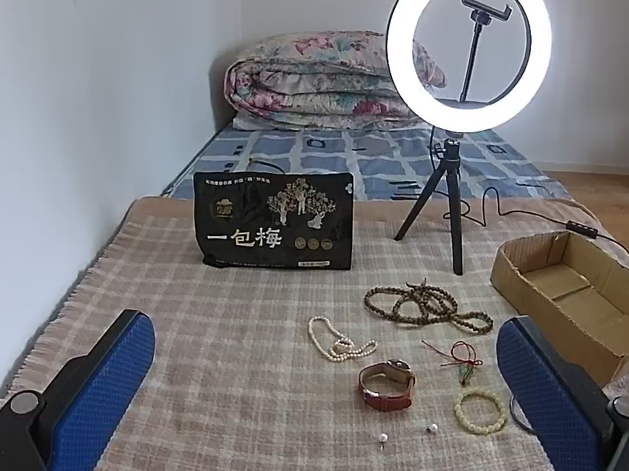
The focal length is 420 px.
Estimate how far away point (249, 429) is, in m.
0.358
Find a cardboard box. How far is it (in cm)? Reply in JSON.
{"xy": [601, 315], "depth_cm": 47.4}
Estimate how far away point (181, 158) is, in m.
1.073
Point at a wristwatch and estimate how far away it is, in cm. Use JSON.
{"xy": [396, 370], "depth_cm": 41.2}
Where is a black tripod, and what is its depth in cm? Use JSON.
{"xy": [482, 15], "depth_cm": 48.4}
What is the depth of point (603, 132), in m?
1.839
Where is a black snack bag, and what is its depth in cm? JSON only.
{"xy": [250, 219], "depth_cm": 60.2}
